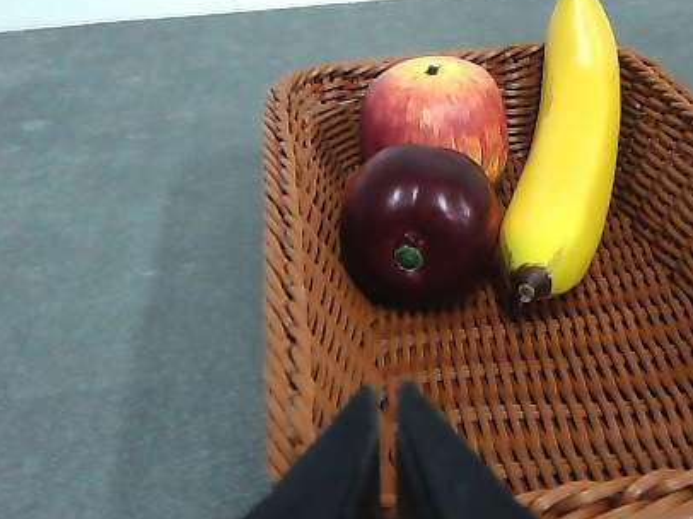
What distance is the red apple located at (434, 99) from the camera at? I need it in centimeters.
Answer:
From the viewpoint of this photo, the red apple located at (434, 99) is 34.1 centimeters away.
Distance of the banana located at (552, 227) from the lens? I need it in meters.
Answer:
In this image, the depth of the banana located at (552, 227) is roughly 0.292 meters.
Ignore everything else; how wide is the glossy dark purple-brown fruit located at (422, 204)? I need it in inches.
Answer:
To grasp the glossy dark purple-brown fruit located at (422, 204), the gripper must open about 2.4 inches.
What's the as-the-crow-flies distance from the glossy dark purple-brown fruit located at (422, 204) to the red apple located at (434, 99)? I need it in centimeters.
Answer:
The direct distance between the glossy dark purple-brown fruit located at (422, 204) and the red apple located at (434, 99) works out to 7.2 centimeters.
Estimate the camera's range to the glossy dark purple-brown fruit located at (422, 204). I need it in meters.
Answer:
Along the camera's viewing axis, the glossy dark purple-brown fruit located at (422, 204) is 0.288 meters out.
